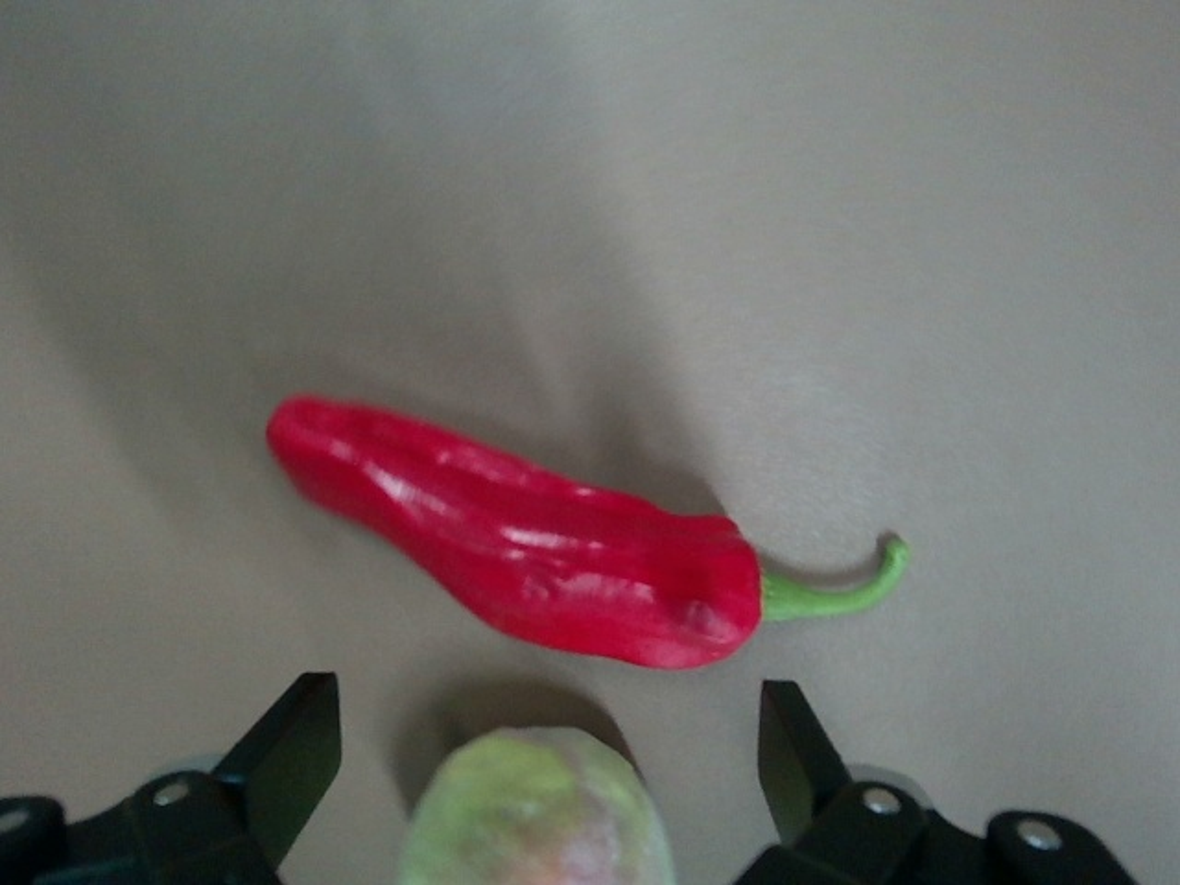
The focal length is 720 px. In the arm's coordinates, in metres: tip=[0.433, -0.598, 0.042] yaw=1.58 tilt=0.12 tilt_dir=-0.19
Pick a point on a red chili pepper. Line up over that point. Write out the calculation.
Red chili pepper: pixel (572, 566)
Going straight down, the gripper lands at: (559, 665)
Gap right in the image ≈ 0.004 m
Gap up in the image ≈ 0.030 m
Image right, in the arm's axes = (cos(yaw), sin(yaw)) = (cos(1.58), sin(1.58)) = (-0.009, 1.000)
Image up, in the arm's axes = (-sin(yaw), cos(yaw)) = (-1.000, -0.009)
Move = gap right * image right + gap up * image up = 0.004 * (-0.009, 1.000) + 0.030 * (-1.000, -0.009) = (-0.030, 0.004) m
Goal = tip + move = (0.433, -0.598) + (-0.030, 0.004) = (0.403, -0.594) m
Length of the move = sqrt((-0.030)^2 + 0.004^2) = 0.030 m
Lined up before the move (within 0.02 m)? 0.030 >= 0.02, so no
